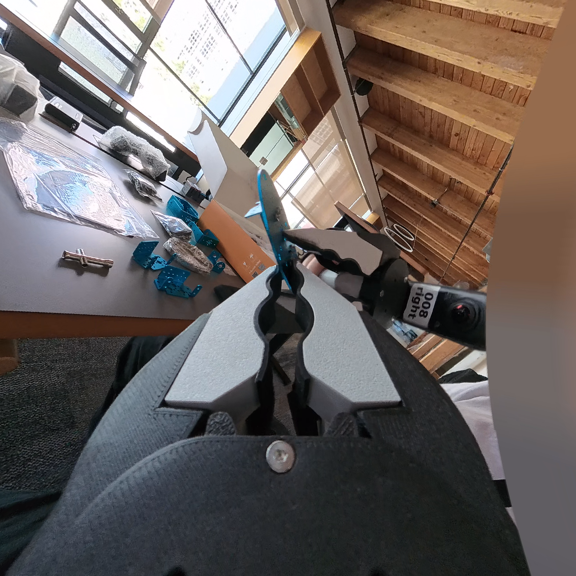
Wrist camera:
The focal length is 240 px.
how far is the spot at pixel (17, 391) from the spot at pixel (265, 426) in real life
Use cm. Around 83.4 centimetres
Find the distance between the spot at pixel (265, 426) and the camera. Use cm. Around 37.0 centimetres
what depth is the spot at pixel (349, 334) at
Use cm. Around 8.5 centimetres
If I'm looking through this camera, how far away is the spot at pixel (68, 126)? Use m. Around 0.572 metres
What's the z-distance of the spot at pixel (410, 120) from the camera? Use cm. Around 426.9 centimetres
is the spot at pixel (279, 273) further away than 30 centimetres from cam No
